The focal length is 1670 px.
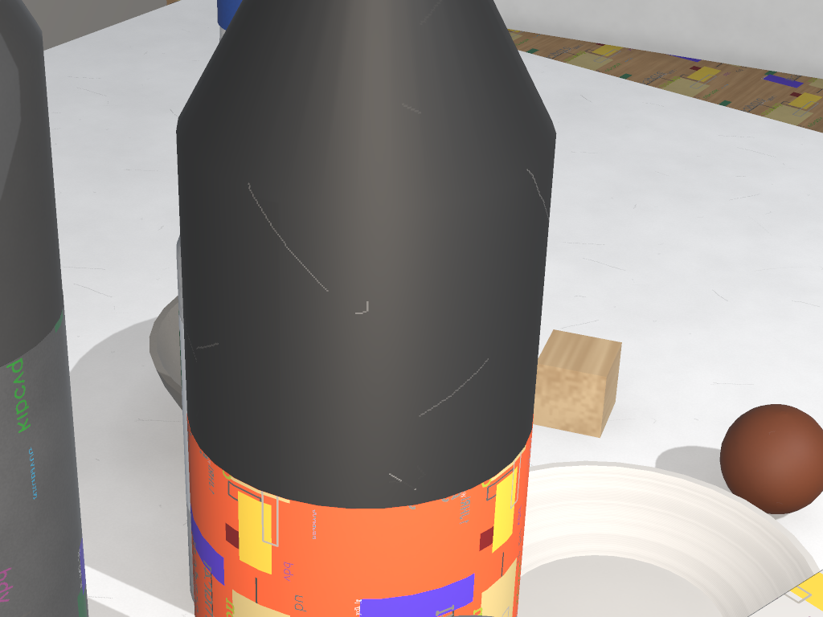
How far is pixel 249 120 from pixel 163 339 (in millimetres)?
329

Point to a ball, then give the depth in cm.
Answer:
(774, 458), 62.8 cm

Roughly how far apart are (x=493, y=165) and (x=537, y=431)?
352 mm

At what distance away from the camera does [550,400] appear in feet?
2.28

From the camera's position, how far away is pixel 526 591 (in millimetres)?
600

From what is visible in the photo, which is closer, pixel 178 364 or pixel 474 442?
pixel 474 442

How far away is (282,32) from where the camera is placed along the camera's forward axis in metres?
0.35

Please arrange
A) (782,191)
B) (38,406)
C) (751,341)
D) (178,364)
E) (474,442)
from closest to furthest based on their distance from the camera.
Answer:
(474,442) → (38,406) → (178,364) → (751,341) → (782,191)

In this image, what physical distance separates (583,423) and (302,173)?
366mm

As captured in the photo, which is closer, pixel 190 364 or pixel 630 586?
pixel 190 364

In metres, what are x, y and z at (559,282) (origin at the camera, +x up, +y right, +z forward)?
(0.013, 0.073, 0.815)

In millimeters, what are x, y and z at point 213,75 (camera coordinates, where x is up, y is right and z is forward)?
(52, -44, 370)

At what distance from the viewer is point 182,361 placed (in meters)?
0.55

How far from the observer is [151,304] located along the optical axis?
783 mm

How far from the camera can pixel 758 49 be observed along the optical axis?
295.2 cm

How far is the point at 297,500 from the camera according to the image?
0.39 metres

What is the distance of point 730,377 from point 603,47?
235.8cm

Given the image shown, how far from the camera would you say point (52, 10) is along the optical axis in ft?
3.89
